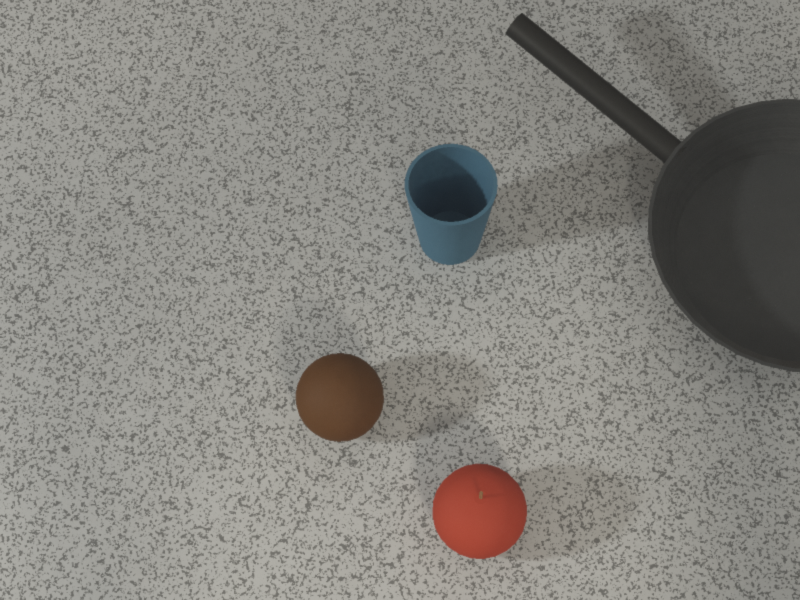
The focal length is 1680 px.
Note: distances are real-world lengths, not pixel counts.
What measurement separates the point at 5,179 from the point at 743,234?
60.5cm

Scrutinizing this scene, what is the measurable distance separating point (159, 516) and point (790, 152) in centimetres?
58.8

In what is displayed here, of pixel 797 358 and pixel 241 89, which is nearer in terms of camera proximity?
pixel 797 358

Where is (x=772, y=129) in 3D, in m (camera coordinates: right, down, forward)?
(0.303, -0.139, 1.368)

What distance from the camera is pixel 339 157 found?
1392mm

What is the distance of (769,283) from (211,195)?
456 mm

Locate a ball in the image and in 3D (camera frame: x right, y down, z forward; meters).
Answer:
[339,397], at (-0.044, 0.072, 1.232)

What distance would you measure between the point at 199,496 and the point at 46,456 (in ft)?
0.405

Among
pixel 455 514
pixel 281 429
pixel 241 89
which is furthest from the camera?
pixel 241 89

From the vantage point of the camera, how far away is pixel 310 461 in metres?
1.279

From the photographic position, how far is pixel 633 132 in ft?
4.417

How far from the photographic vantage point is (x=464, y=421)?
1291 millimetres

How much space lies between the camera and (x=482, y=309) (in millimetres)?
1331

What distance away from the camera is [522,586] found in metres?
1.235

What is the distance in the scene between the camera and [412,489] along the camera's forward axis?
126.8cm

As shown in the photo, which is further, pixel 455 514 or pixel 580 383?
pixel 580 383

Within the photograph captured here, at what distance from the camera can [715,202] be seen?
1.363 m

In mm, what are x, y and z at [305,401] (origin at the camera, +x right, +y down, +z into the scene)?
(-70, 75, 1243)
